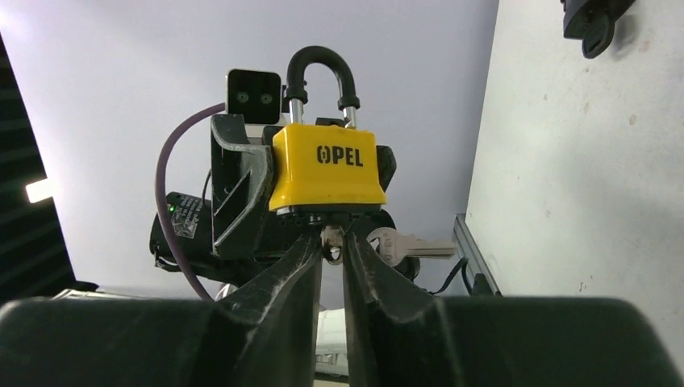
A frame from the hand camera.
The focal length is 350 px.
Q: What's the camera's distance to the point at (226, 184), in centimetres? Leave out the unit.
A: 21.8
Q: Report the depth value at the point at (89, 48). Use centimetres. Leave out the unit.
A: 67.5
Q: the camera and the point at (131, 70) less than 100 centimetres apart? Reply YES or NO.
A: YES
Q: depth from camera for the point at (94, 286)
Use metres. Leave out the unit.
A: 0.875
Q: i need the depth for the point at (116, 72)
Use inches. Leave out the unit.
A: 26.9
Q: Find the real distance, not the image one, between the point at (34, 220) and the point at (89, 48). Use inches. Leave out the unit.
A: 96.4
